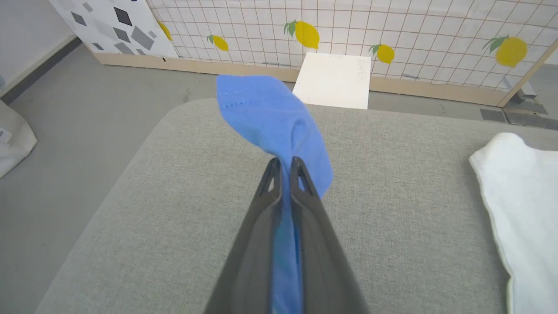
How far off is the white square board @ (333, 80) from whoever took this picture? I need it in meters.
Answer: 0.67 meters
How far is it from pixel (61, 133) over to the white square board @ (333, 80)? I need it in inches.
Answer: 46 inches
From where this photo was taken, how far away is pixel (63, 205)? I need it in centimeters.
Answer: 71 centimeters
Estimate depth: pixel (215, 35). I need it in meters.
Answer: 0.80 meters
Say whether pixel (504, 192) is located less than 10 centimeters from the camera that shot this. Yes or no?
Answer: no
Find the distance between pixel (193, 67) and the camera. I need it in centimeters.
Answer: 97 centimeters
